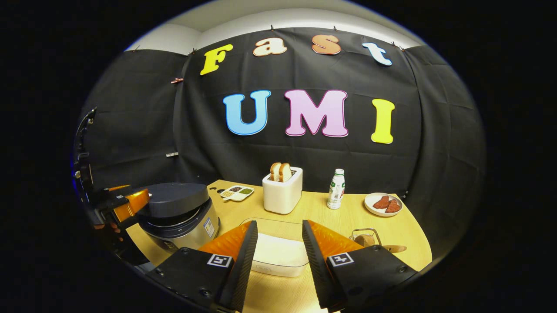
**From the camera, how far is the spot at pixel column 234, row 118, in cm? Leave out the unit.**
82.7

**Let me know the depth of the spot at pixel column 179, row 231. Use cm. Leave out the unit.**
19.9

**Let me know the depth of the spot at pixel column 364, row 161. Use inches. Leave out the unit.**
28.7

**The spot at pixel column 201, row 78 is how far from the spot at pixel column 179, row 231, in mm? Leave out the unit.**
1117

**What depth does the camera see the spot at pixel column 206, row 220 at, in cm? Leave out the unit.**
29.6

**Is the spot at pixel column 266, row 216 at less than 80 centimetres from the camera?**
yes

